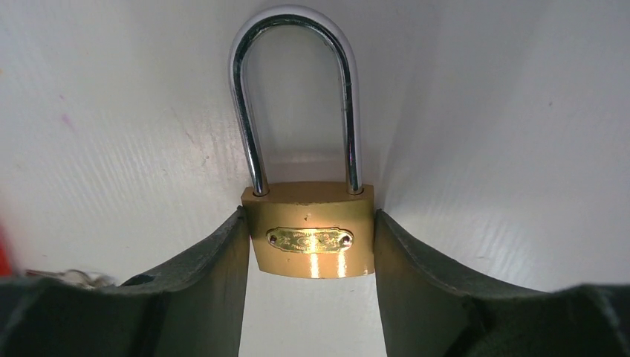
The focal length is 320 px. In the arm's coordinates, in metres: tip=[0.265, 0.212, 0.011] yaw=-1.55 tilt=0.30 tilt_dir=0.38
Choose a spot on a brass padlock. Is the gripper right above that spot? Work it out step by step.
Brass padlock: pixel (309, 217)
Going straight down, the gripper lands at: (314, 214)
Offset right in the image ≈ -0.001 m
Offset up in the image ≈ 0.009 m
Image right, in the arm's axes = (cos(yaw), sin(yaw)) = (cos(-1.55), sin(-1.55)) = (0.021, -1.000)
Image up, in the arm's axes = (-sin(yaw), cos(yaw)) = (1.000, 0.021)
Move = offset right × image right + offset up × image up = -0.001 × (0.021, -1.000) + 0.009 × (1.000, 0.021) = (0.009, 0.001) m
Goal = tip + move = (0.265, 0.212) + (0.009, 0.001) = (0.274, 0.213) m
Length of the move = √(0.009² + 0.001²) = 0.009 m
Lined up (within 0.02 m)? 0.009 < 0.02, so yes
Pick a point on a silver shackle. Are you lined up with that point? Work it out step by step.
Silver shackle: pixel (287, 15)
Going straight down, the gripper lands at: (314, 214)
Offset right in the image ≈ -0.009 m
Offset up in the image ≈ 0.083 m
Image right, in the arm's axes = (cos(yaw), sin(yaw)) = (cos(-1.55), sin(-1.55)) = (0.021, -1.000)
Image up, in the arm's axes = (-sin(yaw), cos(yaw)) = (1.000, 0.021)
Move = offset right × image right + offset up × image up = -0.009 × (0.021, -1.000) + 0.083 × (1.000, 0.021) = (0.083, 0.011) m
Goal = tip + move = (0.265, 0.212) + (0.083, 0.011) = (0.348, 0.223) m
Length of the move = √(0.083² + 0.011²) = 0.084 m
Lined up (within 0.02 m)? 0.084 ≥ 0.02, so no
